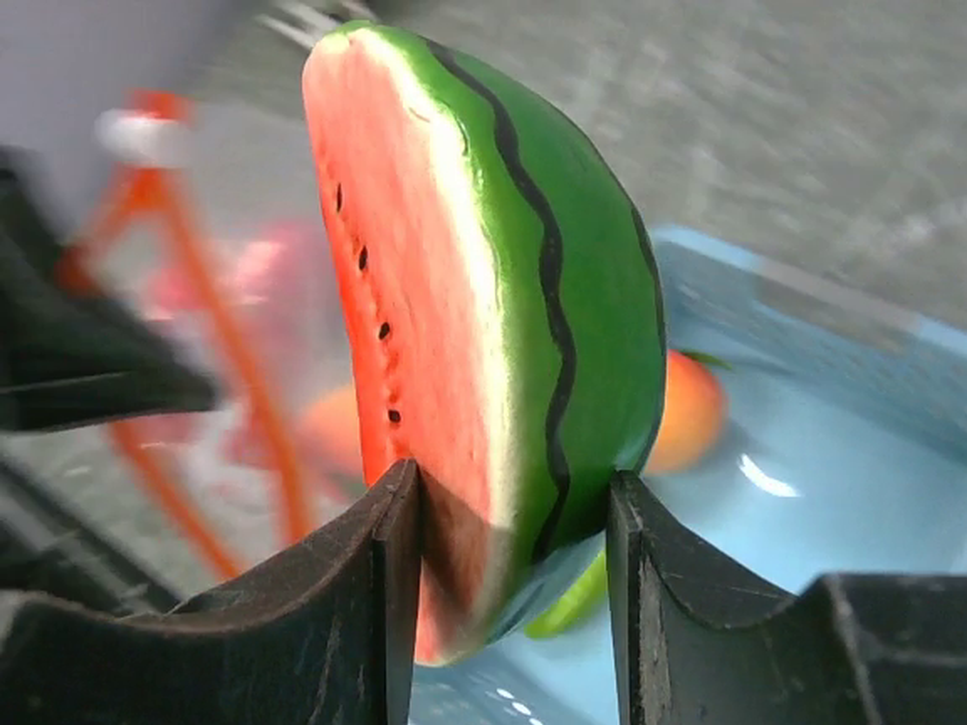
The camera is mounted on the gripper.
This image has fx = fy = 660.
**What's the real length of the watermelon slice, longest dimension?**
It's 11.0 cm long.

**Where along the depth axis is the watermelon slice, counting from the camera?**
I'd estimate 10.7 cm.

